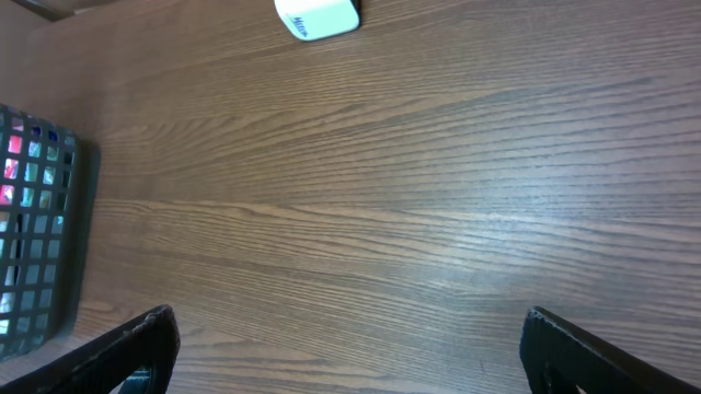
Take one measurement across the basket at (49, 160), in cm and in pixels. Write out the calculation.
True size ≈ 33.4 cm
Opposite edges: (49, 123), (49, 338)
Apparent size = 338 - 123 = 215 px
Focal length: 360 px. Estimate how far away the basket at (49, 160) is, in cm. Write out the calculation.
Depth = focal length · true size / apparent size = 360 · 33.4 / 215 = 55.9 cm
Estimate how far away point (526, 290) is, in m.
0.306
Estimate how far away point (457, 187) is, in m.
0.344
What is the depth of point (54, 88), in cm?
71.7
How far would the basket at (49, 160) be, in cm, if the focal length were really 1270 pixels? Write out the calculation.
Depth = focal length · true size / apparent size = 1270 · 33.4 / 215 = 197.3 cm
